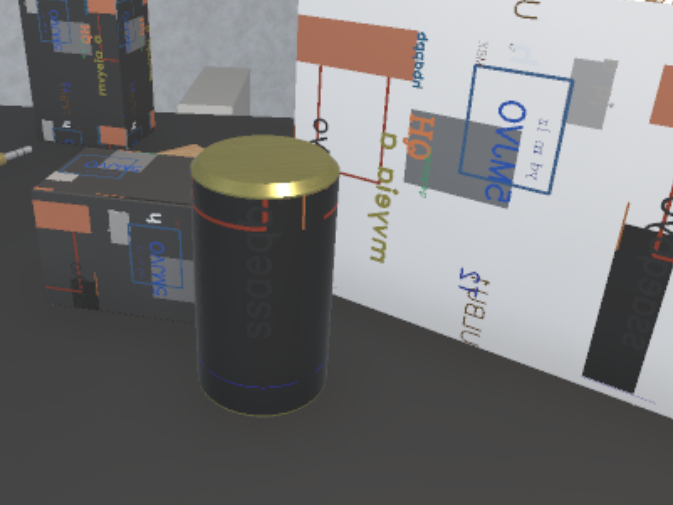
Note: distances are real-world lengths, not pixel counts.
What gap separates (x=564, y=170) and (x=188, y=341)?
0.213 meters

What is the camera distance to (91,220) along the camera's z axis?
36.7 centimetres

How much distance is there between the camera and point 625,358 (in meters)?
0.353

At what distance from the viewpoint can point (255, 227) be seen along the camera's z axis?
278mm

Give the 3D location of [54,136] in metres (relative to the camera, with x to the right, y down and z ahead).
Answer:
(-0.269, -0.110, 0.625)

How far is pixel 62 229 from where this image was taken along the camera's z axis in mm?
372

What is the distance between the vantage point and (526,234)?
1.150ft

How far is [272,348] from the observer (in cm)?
30.9

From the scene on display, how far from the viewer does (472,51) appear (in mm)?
325

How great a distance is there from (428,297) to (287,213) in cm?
14.3

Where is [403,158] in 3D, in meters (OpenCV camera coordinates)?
(0.035, -0.050, 0.366)

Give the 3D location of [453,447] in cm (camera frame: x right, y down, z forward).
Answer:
(5.2, 8.8, 32.7)

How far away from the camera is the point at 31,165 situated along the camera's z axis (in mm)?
579

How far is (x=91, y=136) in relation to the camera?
617 mm
